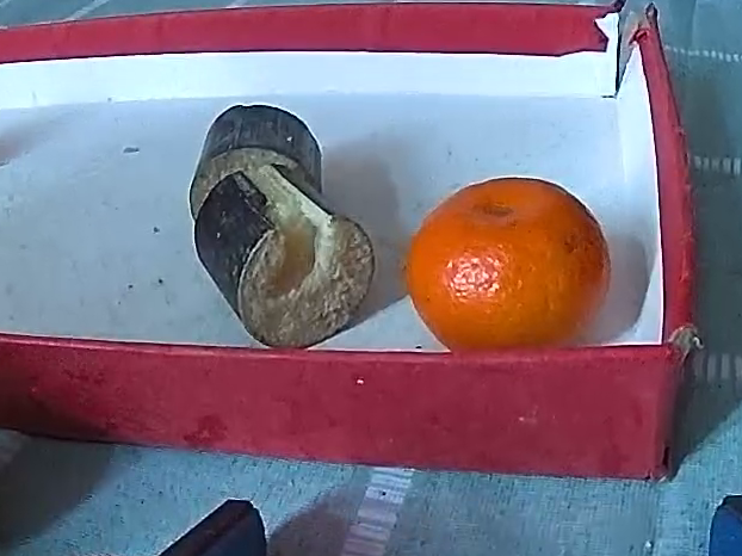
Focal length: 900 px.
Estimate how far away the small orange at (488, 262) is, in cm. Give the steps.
True size ≈ 4.4 cm
Endpoints: (405, 265), (608, 260)
Size in the image = √((608 − 405)² + (265 − 260)²) = 203 px
Depth = focal length × true size / size in the image = 900 × 4.4 / 203 = 19.5 cm
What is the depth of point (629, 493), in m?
0.17
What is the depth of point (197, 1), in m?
0.44
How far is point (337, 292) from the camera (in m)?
0.20
